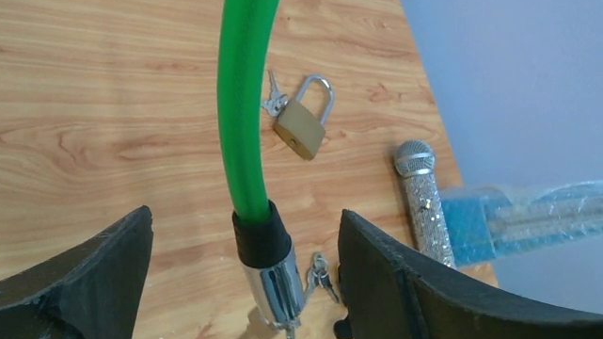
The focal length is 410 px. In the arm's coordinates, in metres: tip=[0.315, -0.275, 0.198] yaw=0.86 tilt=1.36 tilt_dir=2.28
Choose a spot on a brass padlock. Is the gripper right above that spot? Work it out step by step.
Brass padlock: at (301, 125)
Where the gripper would land: (97, 283)
Offset right in the picture ≈ 0.183 m
Offset up in the picture ≈ 0.181 m
Picture right, in the arm's axes = (cos(yaw), sin(yaw)) = (cos(0.86), sin(0.86)) = (0.652, 0.758)
Picture up, in the arm's axes = (-sin(yaw), cos(yaw)) = (-0.758, 0.652)
Move = offset right × picture right + offset up × picture up = 0.183 × (0.652, 0.758) + 0.181 × (-0.758, 0.652) = (-0.018, 0.257) m
Target = tip + move = (0.315, -0.275) + (-0.018, 0.257) = (0.297, -0.018) m
Length of the move = √((-0.018)² + 0.257²) = 0.258 m
Lined up (within 0.02 m)? 0.258 ≥ 0.02, so no
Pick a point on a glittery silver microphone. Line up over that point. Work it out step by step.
Glittery silver microphone: at (424, 201)
Where the gripper would land: (97, 283)
Offset right in the picture ≈ 0.372 m
Offset up in the picture ≈ 0.130 m
Picture right, in the arm's axes = (cos(yaw), sin(yaw)) = (cos(0.86), sin(0.86)) = (0.652, 0.758)
Picture up, in the arm's axes = (-sin(yaw), cos(yaw)) = (-0.758, 0.652)
Move = offset right × picture right + offset up × picture up = 0.372 × (0.652, 0.758) + 0.130 × (-0.758, 0.652) = (0.144, 0.367) m
Target = tip + move = (0.315, -0.275) + (0.144, 0.367) = (0.459, 0.092) m
Length of the move = √(0.144² + 0.367²) = 0.394 m
Already lined up (within 0.02 m)? 0.394 ≥ 0.02, so no
